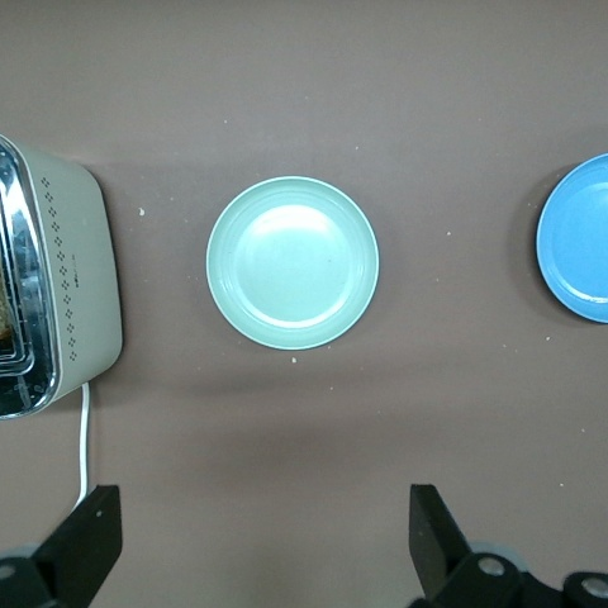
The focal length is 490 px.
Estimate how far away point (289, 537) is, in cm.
63.0
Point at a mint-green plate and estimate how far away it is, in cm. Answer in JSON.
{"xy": [291, 252], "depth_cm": 58.1}
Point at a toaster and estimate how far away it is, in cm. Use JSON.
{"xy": [42, 202], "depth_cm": 42.5}
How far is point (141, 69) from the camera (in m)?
0.563
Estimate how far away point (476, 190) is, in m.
0.579
